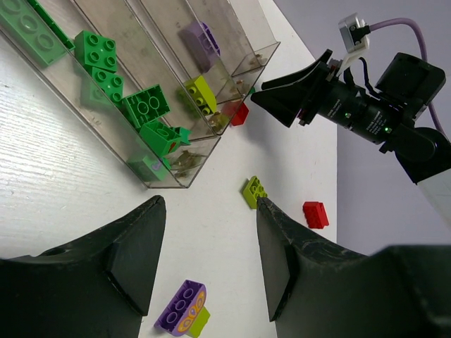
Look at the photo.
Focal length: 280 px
If this photo were printed across a two-page spread, which page would the green brick near (94,49) be on, right or left? left
A person stands across from the camera looking straight at it. To that person, is the purple lego near (179,315) on the left or right side of the green brick near (94,49)? left
